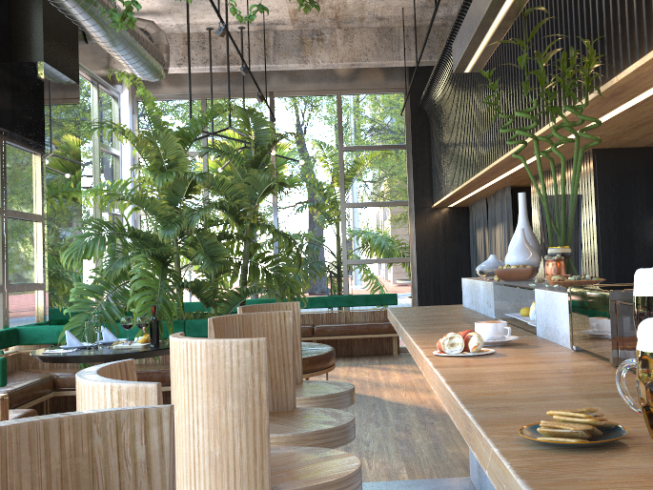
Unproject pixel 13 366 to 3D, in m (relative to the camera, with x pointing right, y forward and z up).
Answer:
(-2.75, 7.74, -1.07)

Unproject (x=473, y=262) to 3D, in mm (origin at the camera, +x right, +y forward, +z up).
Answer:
(1991, 11363, -238)

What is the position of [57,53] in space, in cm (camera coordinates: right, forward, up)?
(-260, 838, 186)

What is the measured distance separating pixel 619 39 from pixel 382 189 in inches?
336

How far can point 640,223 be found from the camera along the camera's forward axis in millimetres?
5710

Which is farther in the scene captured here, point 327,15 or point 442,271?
point 442,271

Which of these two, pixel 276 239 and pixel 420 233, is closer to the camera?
pixel 276 239

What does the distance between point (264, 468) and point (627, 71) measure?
2.18 meters

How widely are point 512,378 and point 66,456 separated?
3.11ft

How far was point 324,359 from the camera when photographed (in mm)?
7917

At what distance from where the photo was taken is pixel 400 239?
1210 cm

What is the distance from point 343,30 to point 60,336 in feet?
19.1

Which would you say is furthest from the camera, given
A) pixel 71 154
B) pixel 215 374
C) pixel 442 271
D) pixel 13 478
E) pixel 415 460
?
pixel 442 271

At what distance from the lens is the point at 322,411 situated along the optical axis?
343cm

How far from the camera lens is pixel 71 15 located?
7369 mm

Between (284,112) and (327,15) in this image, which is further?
(284,112)

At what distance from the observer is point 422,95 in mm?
11204

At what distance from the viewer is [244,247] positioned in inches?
340

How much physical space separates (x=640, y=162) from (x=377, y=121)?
22.0 feet

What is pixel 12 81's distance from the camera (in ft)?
26.2

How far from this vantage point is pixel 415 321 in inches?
139

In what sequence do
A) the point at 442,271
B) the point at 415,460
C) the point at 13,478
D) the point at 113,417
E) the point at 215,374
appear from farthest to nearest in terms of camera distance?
1. the point at 442,271
2. the point at 415,460
3. the point at 215,374
4. the point at 113,417
5. the point at 13,478

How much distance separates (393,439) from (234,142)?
6.90 metres
